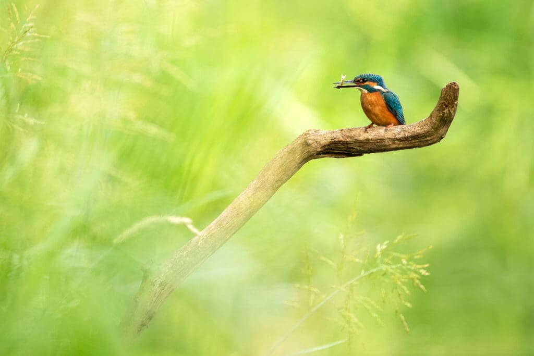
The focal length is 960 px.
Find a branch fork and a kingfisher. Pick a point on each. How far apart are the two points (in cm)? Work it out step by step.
Branch fork: at (270, 183), depth ≈ 149.2 cm
Kingfisher: at (376, 100), depth ≈ 162.9 cm
Offset across the image ≈ 22.6 cm
Depth offset = 162.9 − 149.2 = 13.7 cm
Total distance = √(offset across the image² + depth offset²) = √(22.6² + 13.7²) = 26.4 cm
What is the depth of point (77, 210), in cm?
162.6
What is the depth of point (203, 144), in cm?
206.2
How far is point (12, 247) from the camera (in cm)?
154.3
